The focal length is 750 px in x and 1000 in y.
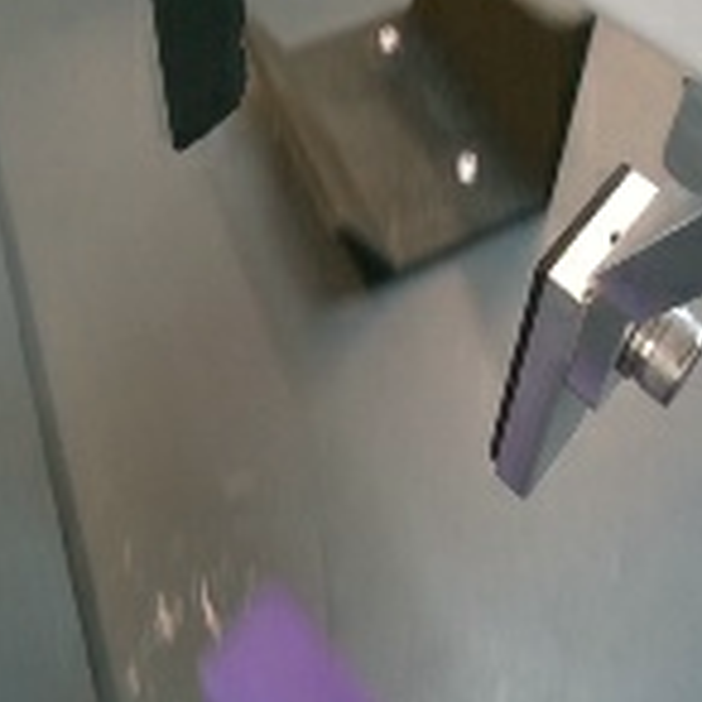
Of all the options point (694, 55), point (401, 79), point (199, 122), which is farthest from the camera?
point (401, 79)

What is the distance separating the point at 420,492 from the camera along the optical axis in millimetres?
271

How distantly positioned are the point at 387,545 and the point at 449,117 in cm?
16.5

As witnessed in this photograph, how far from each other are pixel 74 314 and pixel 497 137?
195mm

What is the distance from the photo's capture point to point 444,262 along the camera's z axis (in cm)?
32.3

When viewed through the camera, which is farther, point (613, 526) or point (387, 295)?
point (387, 295)

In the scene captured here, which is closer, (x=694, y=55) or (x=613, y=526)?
(x=694, y=55)

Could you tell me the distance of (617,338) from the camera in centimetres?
11.3

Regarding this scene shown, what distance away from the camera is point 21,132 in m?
0.356

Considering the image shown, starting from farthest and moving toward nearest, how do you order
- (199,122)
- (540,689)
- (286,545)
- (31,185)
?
(31,185) > (286,545) > (540,689) > (199,122)

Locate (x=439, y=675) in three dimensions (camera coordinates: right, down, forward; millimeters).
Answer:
(29, 79, 240)

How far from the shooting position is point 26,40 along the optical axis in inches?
15.29

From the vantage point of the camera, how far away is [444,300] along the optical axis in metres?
0.313

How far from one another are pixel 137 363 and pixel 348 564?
0.347 ft

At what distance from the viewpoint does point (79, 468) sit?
0.272m

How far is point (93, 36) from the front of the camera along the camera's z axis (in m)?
0.391

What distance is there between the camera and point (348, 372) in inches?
11.62

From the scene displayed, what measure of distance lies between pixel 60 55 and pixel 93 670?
0.821 feet

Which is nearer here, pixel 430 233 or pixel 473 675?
pixel 473 675

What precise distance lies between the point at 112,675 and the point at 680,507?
202 mm

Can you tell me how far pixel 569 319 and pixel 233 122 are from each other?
273 mm

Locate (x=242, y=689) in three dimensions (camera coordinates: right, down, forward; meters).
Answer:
(-0.020, 0.047, 0.137)

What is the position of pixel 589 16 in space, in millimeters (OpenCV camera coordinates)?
(87, -91, 282)
